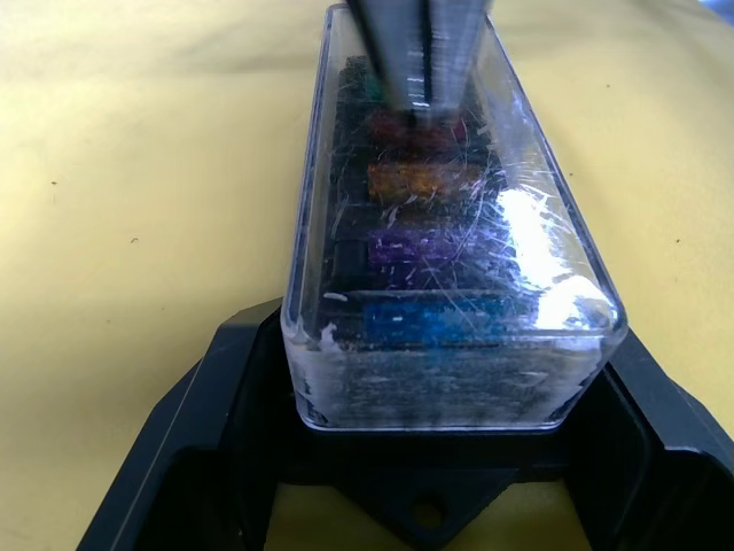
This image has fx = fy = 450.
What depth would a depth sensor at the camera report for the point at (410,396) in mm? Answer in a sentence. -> In camera coordinates, the point at (410,396) has a depth of 62 millimeters.
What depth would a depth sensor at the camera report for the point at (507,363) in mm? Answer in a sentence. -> In camera coordinates, the point at (507,363) has a depth of 58 millimeters.
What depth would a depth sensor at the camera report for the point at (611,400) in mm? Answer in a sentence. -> In camera coordinates, the point at (611,400) has a depth of 63 millimeters.
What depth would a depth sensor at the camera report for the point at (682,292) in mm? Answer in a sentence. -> In camera coordinates, the point at (682,292) has a depth of 106 millimeters.
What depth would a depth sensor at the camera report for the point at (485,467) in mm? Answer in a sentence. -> In camera coordinates, the point at (485,467) has a depth of 71 millimeters.
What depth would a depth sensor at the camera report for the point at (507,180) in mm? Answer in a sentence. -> In camera coordinates, the point at (507,180) has a depth of 72 millimeters.
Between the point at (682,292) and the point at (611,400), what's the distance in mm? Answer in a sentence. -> The direct distance between the point at (682,292) and the point at (611,400) works out to 61 millimeters.
